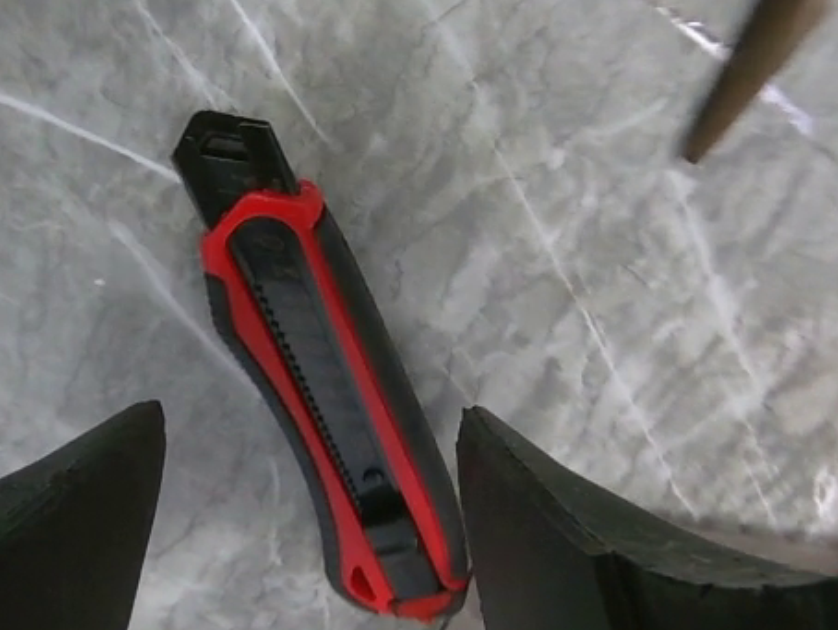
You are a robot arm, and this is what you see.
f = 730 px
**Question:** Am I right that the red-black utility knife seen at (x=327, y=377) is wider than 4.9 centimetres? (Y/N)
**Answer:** N

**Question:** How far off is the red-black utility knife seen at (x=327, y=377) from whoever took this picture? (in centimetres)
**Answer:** 16.1 centimetres

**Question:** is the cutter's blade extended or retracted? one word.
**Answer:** retracted

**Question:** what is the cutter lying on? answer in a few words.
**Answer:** a grey marbled surface

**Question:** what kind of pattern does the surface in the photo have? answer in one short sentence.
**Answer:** it has a marble-like pattern with thin white veins.

